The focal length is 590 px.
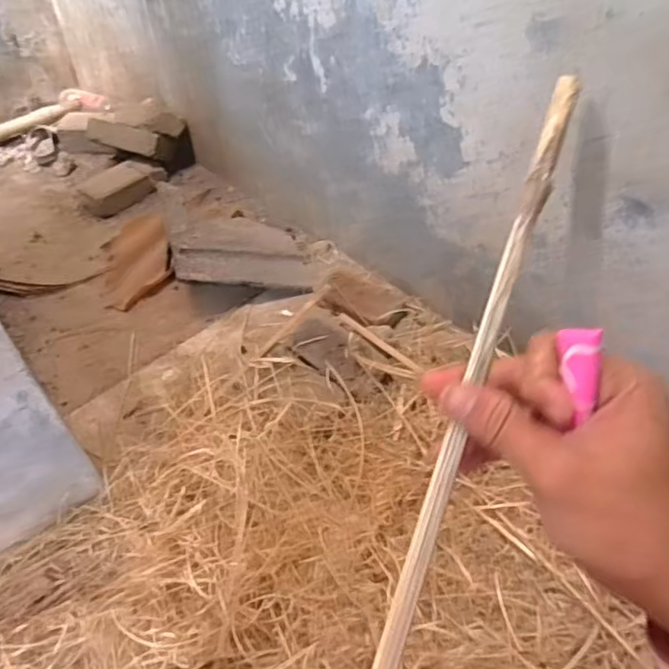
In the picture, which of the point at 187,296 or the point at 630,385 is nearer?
the point at 630,385

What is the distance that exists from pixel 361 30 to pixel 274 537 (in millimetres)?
810

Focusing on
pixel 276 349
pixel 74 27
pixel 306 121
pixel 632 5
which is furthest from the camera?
pixel 74 27

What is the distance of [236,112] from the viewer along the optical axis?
138.7 cm

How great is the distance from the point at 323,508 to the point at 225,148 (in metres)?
1.007

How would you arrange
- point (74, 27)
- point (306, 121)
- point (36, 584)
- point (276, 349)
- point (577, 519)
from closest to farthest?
point (577, 519) → point (36, 584) → point (276, 349) → point (306, 121) → point (74, 27)

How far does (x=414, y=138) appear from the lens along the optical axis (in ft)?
3.343

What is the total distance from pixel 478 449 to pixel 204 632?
63.9 cm

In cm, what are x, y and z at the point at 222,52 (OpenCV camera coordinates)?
(-24.3, -61.2, 129.2)

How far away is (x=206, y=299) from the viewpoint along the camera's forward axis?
4.183 ft

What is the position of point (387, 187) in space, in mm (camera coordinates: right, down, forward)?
(101, -280, 1130)

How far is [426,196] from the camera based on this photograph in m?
1.069

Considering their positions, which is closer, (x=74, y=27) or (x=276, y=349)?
(x=276, y=349)

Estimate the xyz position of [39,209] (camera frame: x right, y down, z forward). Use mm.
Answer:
(-752, -319, 1515)

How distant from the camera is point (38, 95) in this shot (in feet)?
5.921

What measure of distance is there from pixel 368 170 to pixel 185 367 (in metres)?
0.512

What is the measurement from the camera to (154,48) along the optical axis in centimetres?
148.1

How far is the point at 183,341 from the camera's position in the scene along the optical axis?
46.59 inches

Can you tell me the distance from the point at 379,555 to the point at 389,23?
80.2 cm

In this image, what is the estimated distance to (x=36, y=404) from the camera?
2.437 ft

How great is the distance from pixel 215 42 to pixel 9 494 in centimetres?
99.8

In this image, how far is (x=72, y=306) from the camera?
128.0cm

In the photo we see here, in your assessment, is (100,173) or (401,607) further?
(100,173)
